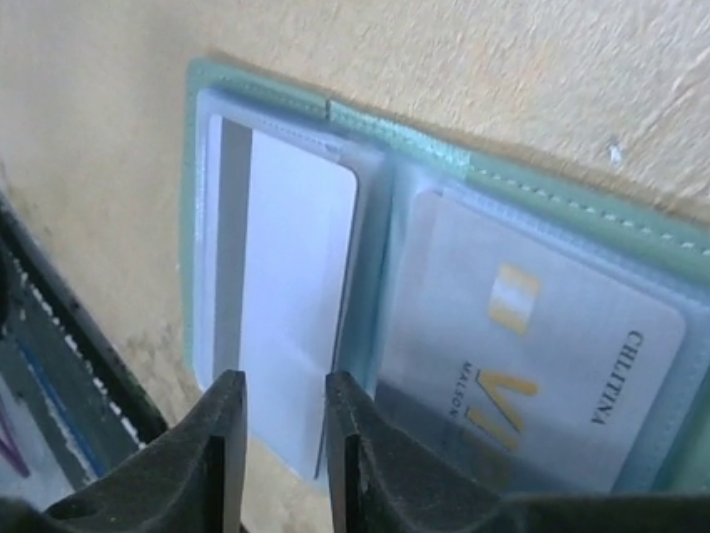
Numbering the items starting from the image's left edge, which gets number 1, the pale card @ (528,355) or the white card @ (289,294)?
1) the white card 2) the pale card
1

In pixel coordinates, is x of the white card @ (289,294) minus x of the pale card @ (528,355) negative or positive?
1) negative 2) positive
1

